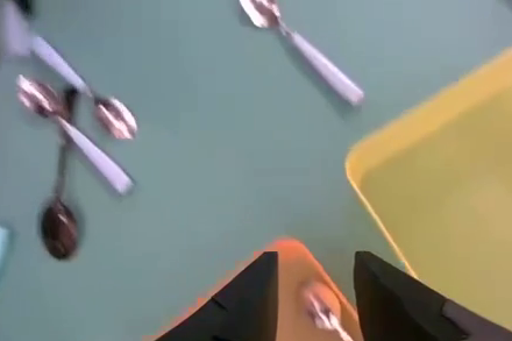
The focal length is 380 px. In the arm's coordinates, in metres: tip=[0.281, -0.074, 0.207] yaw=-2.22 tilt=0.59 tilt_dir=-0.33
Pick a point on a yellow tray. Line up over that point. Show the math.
Yellow tray: pixel (506, 180)
Going straight down, the gripper lands at: (354, 281)
Gap right in the picture: about 0.122 m
Gap up in the picture: about 0.079 m
Picture right, in the arm's axes = (cos(yaw), sin(yaw)) = (cos(-2.22), sin(-2.22)) = (-0.605, -0.797)
Picture up, in the arm's axes = (-sin(yaw), cos(yaw)) = (0.797, -0.605)
Move = gap right * picture right + gap up * picture up = 0.122 * (-0.605, -0.797) + 0.079 * (0.797, -0.605) = (-0.011, -0.145) m
New position = tip + move = (0.281, -0.074) + (-0.011, -0.145) = (0.270, -0.219) m
Length of the move = sqrt((-0.011)^2 + (-0.145)^2) = 0.145 m
Lined up to begin with (within 0.02 m)? 0.145 >= 0.02, so no
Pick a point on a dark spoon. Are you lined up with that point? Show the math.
Dark spoon: pixel (59, 231)
Going straight down, the gripper lands at: (354, 281)
Gap right in the picture: about -0.267 m
Gap up in the picture: about 0.044 m
Picture right, in the arm's axes = (cos(yaw), sin(yaw)) = (cos(-2.22), sin(-2.22)) = (-0.605, -0.797)
Picture up, in the arm's axes = (-sin(yaw), cos(yaw)) = (0.797, -0.605)
Move = gap right * picture right + gap up * picture up = -0.267 * (-0.605, -0.797) + 0.044 * (0.797, -0.605) = (0.197, 0.186) m
New position = tip + move = (0.281, -0.074) + (0.197, 0.186) = (0.478, 0.112) m
Length of the move = sqrt(0.197^2 + 0.186^2) = 0.271 m
Lined up (within 0.02 m)? 0.271 >= 0.02, so no
